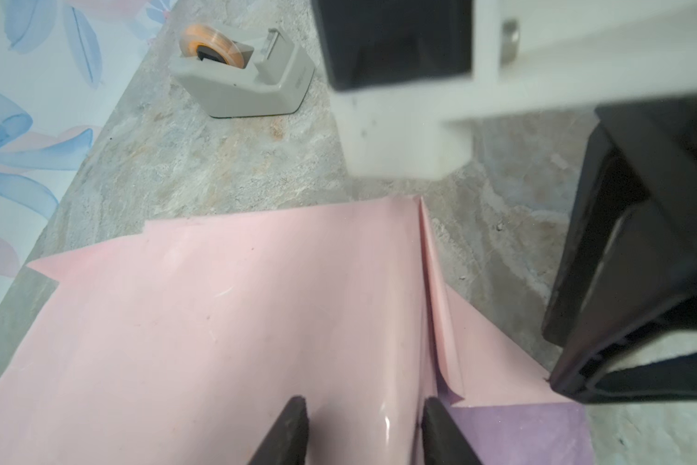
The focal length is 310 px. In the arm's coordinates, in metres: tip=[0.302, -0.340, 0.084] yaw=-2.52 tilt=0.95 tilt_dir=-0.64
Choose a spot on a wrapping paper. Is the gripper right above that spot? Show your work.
Wrapping paper: pixel (199, 318)
Where the gripper would land: (368, 408)
Offset right in the image ≈ -0.074 m
Offset up in the image ≈ 0.029 m
Image right, in the arm's axes = (cos(yaw), sin(yaw)) = (cos(-2.52), sin(-2.52)) = (-0.813, -0.582)
Image up, in the arm's axes = (-sin(yaw), cos(yaw)) = (0.582, -0.813)
Move = offset right × image right + offset up × image up = -0.074 × (-0.813, -0.582) + 0.029 × (0.582, -0.813) = (0.077, 0.019) m
Goal = tip + move = (0.302, -0.340) + (0.077, 0.019) = (0.379, -0.321) m
Distance to move = √(0.077² + 0.019²) = 0.079 m
Lined up (within 0.02 m)? 0.079 ≥ 0.02, so no
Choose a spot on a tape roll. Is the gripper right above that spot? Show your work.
Tape roll: pixel (199, 36)
Where the gripper would land: (368, 408)
Offset right in the image ≈ -0.147 m
Offset up in the image ≈ 0.241 m
Image right, in the arm's axes = (cos(yaw), sin(yaw)) = (cos(-2.52), sin(-2.52)) = (-0.813, -0.582)
Image up, in the arm's axes = (-sin(yaw), cos(yaw)) = (0.582, -0.813)
Move = offset right × image right + offset up × image up = -0.147 × (-0.813, -0.582) + 0.241 × (0.582, -0.813) = (0.260, -0.110) m
Goal = tip + move = (0.302, -0.340) + (0.260, -0.110) = (0.562, -0.450) m
Distance to move = √(0.260² + (-0.110)²) = 0.282 m
Lined up (within 0.02 m)? 0.282 ≥ 0.02, so no
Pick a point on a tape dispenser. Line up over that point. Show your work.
Tape dispenser: pixel (246, 71)
Where the gripper would land: (368, 408)
Offset right in the image ≈ -0.119 m
Offset up in the image ≈ 0.220 m
Image right, in the arm's axes = (cos(yaw), sin(yaw)) = (cos(-2.52), sin(-2.52)) = (-0.813, -0.582)
Image up, in the arm's axes = (-sin(yaw), cos(yaw)) = (0.582, -0.813)
Move = offset right × image right + offset up × image up = -0.119 × (-0.813, -0.582) + 0.220 × (0.582, -0.813) = (0.225, -0.110) m
Goal = tip + move = (0.302, -0.340) + (0.225, -0.110) = (0.527, -0.450) m
Distance to move = √(0.225² + (-0.110)²) = 0.250 m
Already lined up (within 0.02 m)? 0.250 ≥ 0.02, so no
